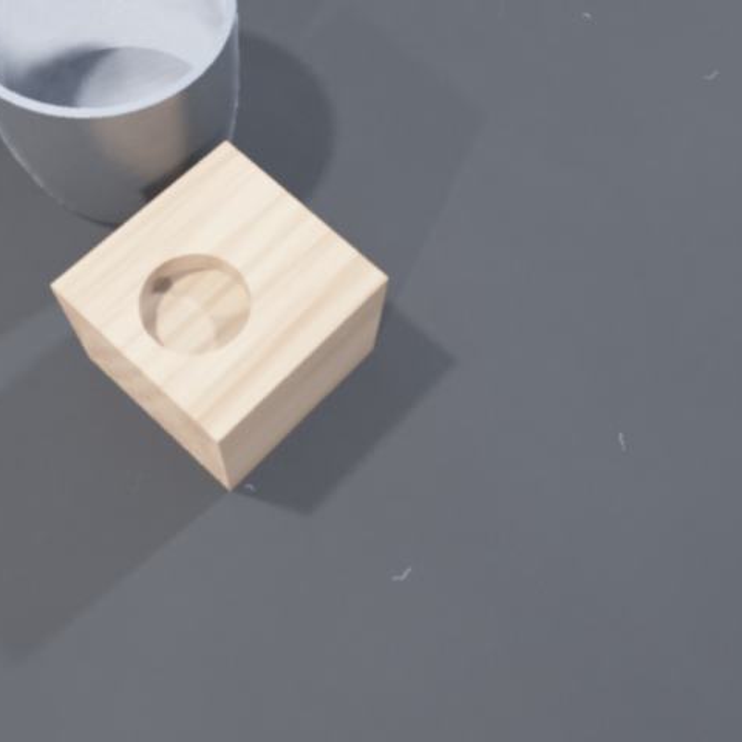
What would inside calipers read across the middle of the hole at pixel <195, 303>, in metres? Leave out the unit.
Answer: 0.036
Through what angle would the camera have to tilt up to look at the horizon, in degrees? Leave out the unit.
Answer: 68
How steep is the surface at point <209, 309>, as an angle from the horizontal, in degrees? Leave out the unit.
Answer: 0
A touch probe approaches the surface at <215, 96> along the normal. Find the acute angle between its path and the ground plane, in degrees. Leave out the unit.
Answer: 1
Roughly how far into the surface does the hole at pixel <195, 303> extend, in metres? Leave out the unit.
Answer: 0.010
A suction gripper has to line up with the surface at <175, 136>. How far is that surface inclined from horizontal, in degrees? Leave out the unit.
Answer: 89
